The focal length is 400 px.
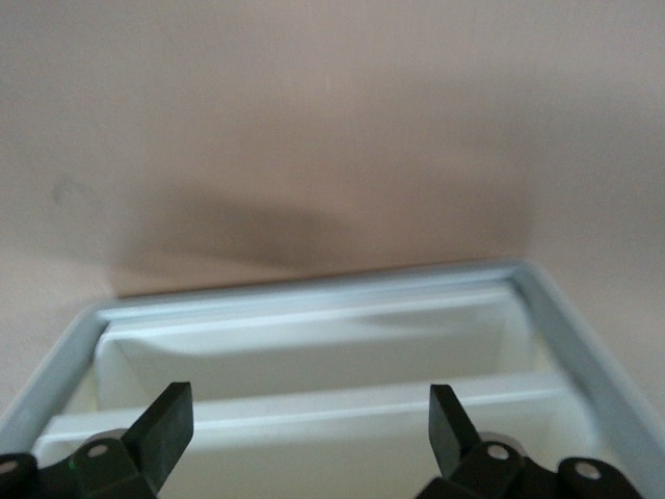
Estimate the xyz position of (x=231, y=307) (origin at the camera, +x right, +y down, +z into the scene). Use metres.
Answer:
(-0.064, 0.033, 0.248)

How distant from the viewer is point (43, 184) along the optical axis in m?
0.218

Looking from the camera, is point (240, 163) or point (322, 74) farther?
point (240, 163)

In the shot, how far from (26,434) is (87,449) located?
122 mm

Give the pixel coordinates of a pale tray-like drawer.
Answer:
(312, 353)

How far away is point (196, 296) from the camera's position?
0.841 feet

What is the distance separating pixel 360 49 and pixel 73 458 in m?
0.183

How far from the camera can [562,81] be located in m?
0.190

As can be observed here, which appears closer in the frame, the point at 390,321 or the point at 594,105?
the point at 594,105

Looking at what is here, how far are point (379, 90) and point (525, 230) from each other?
12.0 cm

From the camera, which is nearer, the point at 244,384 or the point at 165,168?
the point at 165,168

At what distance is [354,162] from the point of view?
21.3 centimetres

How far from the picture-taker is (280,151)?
209mm

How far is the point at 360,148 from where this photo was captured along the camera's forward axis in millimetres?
208

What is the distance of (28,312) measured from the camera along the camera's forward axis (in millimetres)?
272

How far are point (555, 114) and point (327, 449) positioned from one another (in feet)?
0.665

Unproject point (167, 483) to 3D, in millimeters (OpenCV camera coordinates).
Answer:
(-92, 126, 219)

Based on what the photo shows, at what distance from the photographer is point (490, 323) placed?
0.809 feet
